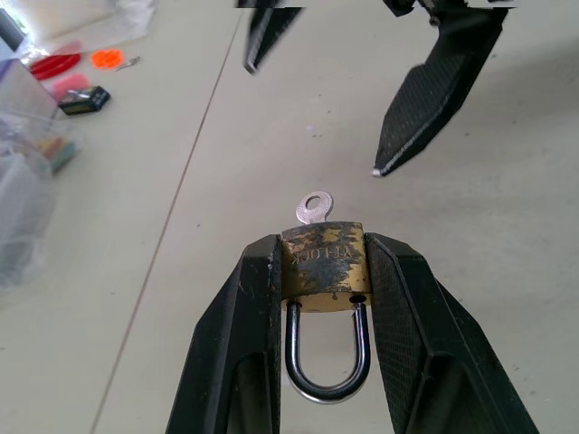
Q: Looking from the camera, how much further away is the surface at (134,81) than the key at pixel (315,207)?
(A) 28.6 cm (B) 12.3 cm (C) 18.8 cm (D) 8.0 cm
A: (A) 28.6 cm
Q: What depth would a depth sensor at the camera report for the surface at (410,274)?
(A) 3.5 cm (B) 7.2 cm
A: (B) 7.2 cm
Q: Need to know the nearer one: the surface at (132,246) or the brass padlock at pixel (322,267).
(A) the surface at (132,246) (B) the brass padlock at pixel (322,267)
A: (B) the brass padlock at pixel (322,267)
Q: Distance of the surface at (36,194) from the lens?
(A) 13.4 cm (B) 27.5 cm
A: (B) 27.5 cm
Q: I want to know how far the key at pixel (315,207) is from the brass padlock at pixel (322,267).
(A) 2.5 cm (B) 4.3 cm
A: (A) 2.5 cm
